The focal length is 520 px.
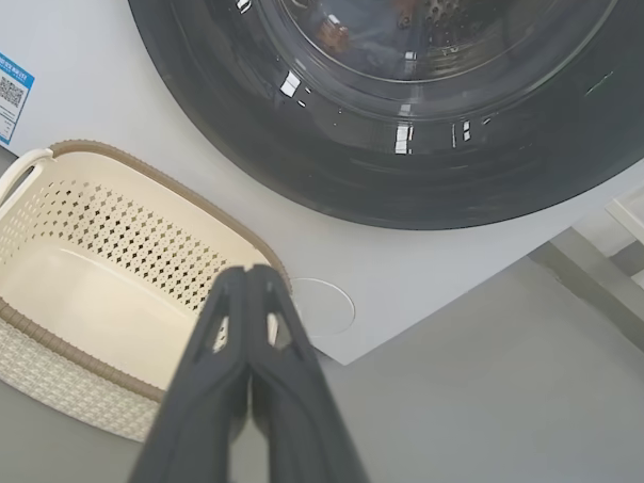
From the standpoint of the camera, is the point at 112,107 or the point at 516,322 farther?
the point at 516,322

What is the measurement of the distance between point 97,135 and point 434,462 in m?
0.596

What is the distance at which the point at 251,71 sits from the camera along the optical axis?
1.401ft

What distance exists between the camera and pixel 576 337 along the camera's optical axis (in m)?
1.340

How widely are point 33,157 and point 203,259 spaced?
8.39 inches

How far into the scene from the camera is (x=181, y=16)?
397 mm

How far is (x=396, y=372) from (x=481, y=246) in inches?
12.34

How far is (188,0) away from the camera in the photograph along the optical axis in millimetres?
392

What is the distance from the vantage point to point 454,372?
2.975ft

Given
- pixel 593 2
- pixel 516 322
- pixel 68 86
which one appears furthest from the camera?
pixel 516 322

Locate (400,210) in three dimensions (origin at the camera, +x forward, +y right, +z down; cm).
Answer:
(47.8, 7.0, -2.8)

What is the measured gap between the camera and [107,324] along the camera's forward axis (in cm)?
53.8

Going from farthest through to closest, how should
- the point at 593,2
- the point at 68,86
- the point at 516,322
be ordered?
the point at 516,322 → the point at 68,86 → the point at 593,2

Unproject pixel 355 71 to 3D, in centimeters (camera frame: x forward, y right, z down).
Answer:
(49.4, 3.3, -16.2)

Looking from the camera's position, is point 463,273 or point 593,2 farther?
point 463,273

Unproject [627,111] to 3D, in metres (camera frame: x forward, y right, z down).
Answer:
(0.402, 0.226, -0.097)

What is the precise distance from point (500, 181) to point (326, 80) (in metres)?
0.173

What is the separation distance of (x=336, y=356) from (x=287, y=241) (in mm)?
193

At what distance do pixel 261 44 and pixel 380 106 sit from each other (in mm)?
122

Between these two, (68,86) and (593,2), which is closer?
(593,2)

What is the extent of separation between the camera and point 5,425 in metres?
0.421

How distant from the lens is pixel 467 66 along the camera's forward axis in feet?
1.532

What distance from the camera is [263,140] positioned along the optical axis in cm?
45.1
